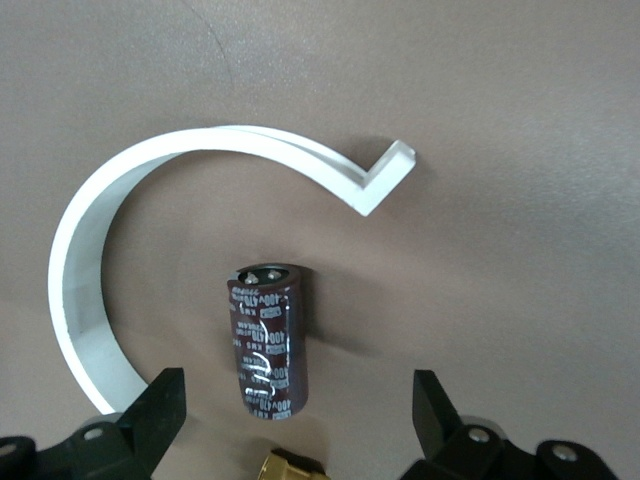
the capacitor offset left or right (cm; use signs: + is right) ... -1.1
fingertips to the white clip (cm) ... 11.2
